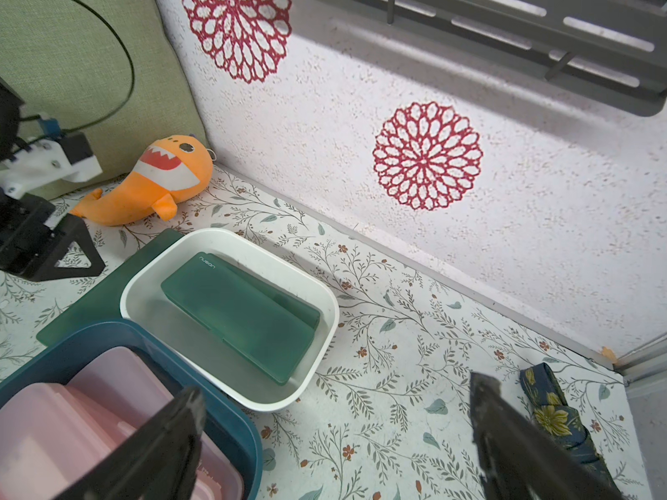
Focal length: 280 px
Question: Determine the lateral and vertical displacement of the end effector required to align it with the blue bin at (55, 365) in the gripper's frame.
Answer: left 29.2 cm and down 14.5 cm

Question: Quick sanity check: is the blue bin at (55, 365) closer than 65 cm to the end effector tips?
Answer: yes

